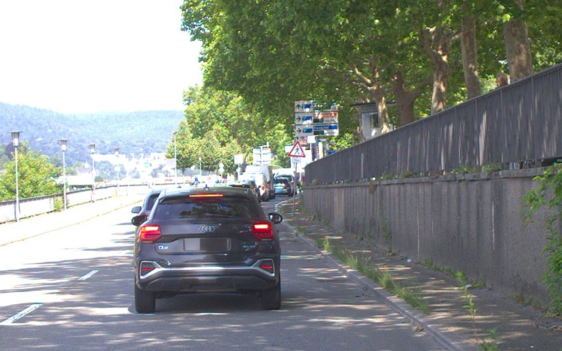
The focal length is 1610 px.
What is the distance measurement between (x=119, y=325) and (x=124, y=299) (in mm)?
4212

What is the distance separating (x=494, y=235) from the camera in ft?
66.8

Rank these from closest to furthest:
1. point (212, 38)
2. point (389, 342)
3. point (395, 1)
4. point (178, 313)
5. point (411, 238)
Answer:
point (389, 342) < point (178, 313) < point (411, 238) < point (395, 1) < point (212, 38)

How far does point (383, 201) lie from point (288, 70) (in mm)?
34921

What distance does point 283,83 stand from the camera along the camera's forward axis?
2846 inches

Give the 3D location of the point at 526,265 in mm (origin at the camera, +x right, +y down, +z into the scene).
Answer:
(2747, 1003, 18054)

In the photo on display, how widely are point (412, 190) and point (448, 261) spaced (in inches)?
223

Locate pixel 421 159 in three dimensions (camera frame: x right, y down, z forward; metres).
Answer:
(2.65, -0.30, 30.31)

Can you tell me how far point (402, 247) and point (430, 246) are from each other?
455 centimetres

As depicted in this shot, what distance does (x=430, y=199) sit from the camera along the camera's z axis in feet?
90.6

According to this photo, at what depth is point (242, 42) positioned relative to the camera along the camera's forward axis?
7188 centimetres

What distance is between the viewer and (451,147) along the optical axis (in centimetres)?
2600

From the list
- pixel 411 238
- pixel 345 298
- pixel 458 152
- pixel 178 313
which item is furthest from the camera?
pixel 411 238

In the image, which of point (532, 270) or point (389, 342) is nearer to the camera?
point (389, 342)

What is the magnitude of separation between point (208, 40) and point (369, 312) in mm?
58443

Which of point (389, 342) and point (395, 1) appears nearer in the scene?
point (389, 342)

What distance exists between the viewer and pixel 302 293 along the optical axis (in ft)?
75.4

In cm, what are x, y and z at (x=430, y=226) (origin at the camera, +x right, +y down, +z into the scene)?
(256, 86, 2758)

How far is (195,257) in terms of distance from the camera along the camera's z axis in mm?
18682

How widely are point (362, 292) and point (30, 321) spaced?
5.99m

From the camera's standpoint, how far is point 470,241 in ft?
73.9

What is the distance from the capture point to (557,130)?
1693cm

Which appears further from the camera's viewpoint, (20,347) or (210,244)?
(210,244)
